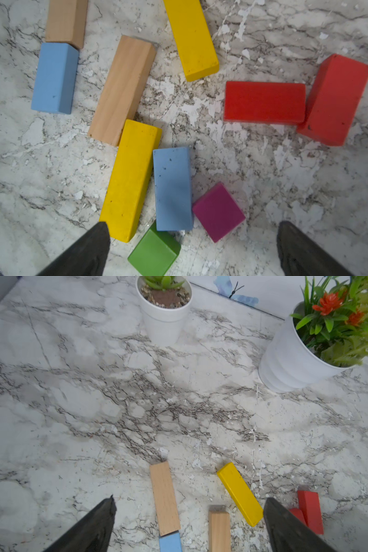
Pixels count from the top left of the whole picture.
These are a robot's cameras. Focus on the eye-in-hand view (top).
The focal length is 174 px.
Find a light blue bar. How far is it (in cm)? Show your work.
Position in the image: (54, 77)
Edges: (50, 113), (61, 42)
Size in pixels = sqrt((61 - 50)^2 + (113 - 42)^2) = 72 px
Actual size ≈ 6.3 cm
Distance = focal length * actual size / size in pixels = 174 * 6.3 / 72 = 15.2 cm
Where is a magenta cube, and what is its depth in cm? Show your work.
Position in the image: (219, 210)
Edges: (201, 223), (234, 200)
Size in pixels = sqrt((234 - 201)^2 + (223 - 200)^2) = 40 px
Actual size ≈ 3.1 cm
Distance = focal length * actual size / size in pixels = 174 * 3.1 / 40 = 13.5 cm
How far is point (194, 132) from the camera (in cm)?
15.6
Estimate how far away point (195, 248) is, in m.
0.148
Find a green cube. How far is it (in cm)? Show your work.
Position in the image: (154, 256)
Edges: (138, 243), (170, 266)
Size in pixels = sqrt((170 - 138)^2 + (266 - 243)^2) = 39 px
Actual size ≈ 3.0 cm
Distance = focal length * actual size / size in pixels = 174 * 3.0 / 39 = 13.4 cm
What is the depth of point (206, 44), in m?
0.145
